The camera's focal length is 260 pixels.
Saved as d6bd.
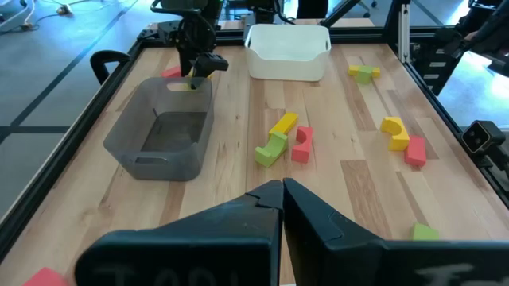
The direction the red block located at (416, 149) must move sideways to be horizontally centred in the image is left.
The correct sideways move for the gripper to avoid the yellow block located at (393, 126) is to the left.
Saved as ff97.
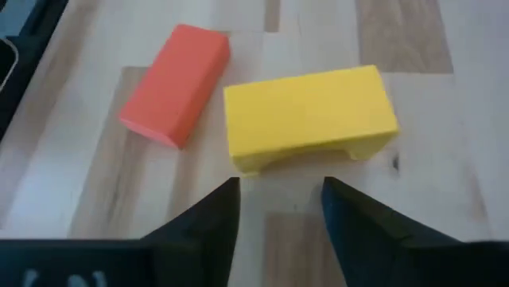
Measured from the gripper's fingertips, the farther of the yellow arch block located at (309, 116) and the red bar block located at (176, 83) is the red bar block.
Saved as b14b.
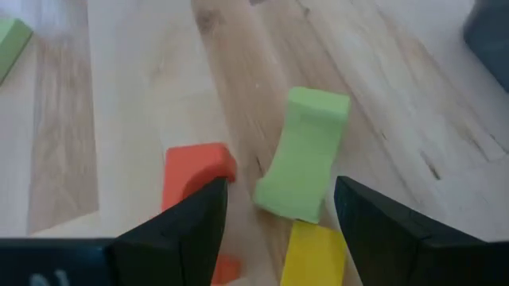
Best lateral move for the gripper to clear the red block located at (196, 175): right.
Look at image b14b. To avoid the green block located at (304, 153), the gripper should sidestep left.
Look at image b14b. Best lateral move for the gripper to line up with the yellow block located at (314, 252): right.
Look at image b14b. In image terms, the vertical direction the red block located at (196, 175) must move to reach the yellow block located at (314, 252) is down.
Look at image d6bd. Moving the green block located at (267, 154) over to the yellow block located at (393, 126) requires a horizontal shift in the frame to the right.
